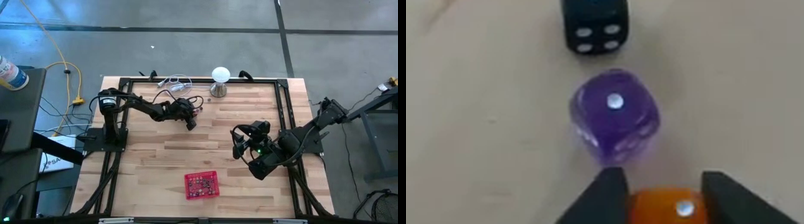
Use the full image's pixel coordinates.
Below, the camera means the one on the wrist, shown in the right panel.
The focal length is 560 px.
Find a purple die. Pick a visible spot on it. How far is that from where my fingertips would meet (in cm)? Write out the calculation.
Where the fingertips would meet: at (663, 207), depth: about 11.0 cm
Purple die: at (617, 117), depth: about 9.9 cm
Forward = object depth - fingertip depth = 9.9 - 11.0 = -1.1 cm
Right of the fingertips: about -0.9 cm
Down from the fingertips: about -1.8 cm
Total distance = sqrt(forward^2 + right^2 + down^2) = sqrt((-1.1)^2 + (-0.9)^2 + (-1.8)^2) = 2.3 cm
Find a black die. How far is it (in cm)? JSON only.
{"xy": [594, 13], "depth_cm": 11.0}
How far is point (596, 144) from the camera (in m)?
0.101
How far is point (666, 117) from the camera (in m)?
0.110
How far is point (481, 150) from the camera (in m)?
0.106
